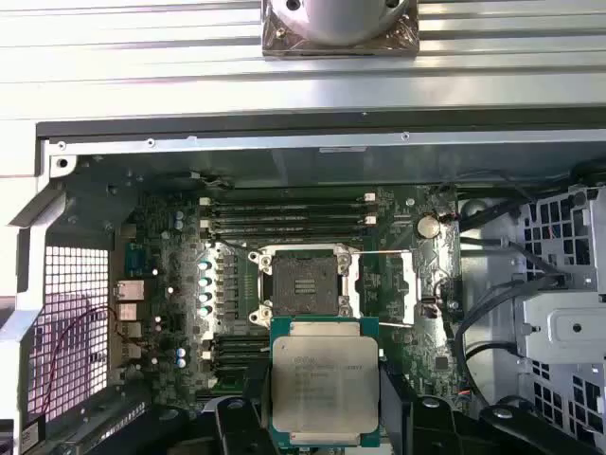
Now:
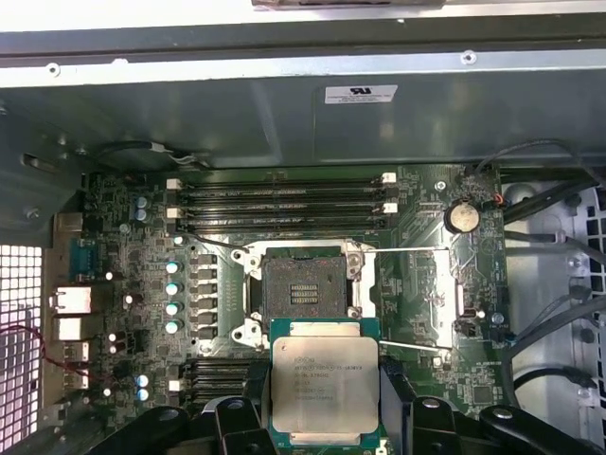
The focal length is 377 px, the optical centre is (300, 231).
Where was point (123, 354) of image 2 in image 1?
[165, 332]
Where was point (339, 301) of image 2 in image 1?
[332, 292]
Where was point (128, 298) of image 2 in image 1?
[169, 289]
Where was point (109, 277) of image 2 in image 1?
[155, 273]
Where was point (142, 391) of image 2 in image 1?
[180, 361]
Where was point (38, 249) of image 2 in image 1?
[105, 252]
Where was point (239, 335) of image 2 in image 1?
[254, 317]
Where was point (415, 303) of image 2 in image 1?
[390, 293]
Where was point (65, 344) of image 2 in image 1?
[123, 324]
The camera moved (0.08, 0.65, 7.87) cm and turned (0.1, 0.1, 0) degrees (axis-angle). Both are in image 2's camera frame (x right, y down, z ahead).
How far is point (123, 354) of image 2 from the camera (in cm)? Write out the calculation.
Match in image 1: (165, 332)
Lens distortion: small
Without the rotation = (165, 332) rotated by (-0.1, -0.1, 0) degrees = (164, 333)
Disparity in x = 164 - 123 = 41 px
Pixels from centre = 164 - 300 = -136 px
Depth = (focal length · move right - pixels from centre · move ahead) / disparity = (377 · 0.08 - (-136) · 7.87) / 41 = (30.16 - (-1070.32)) / 41 = 1100.48 / 41 = 26.8 cm
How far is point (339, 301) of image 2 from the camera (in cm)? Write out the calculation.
Match in image 1: (332, 292)
Lens distortion: small
Without the rotation = (332, 292) rotated by (-0.1, -0.1, 0) degrees = (331, 293)
Disparity in x = 331 - 339 = -8 px, too small to triangulate
Depth by eye ≈ 25.9 cm
